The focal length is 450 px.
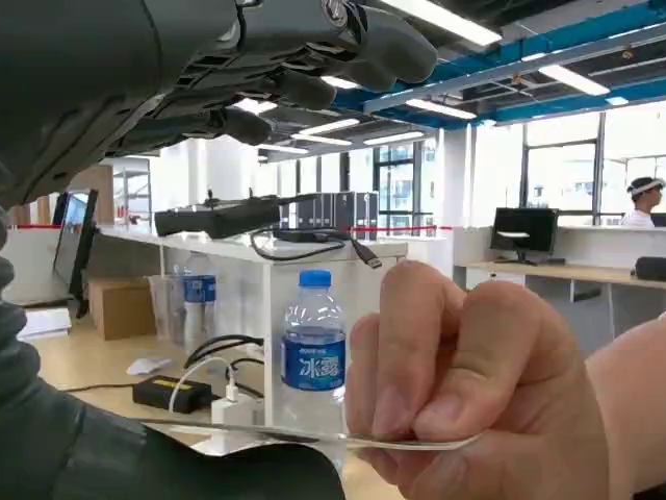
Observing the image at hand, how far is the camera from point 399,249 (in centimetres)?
56.7

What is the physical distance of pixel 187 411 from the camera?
62.3 cm

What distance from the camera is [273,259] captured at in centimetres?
46.3

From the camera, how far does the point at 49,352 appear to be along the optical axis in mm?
881

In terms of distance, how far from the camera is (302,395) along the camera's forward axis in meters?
0.417

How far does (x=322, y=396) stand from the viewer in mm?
414

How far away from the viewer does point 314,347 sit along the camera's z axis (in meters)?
0.411

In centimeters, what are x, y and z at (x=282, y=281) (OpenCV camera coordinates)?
(-5.2, 3.3, 46.3)

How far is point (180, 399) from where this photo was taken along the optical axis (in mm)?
631

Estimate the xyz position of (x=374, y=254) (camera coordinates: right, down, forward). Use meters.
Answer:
(0.046, 0.005, 0.505)

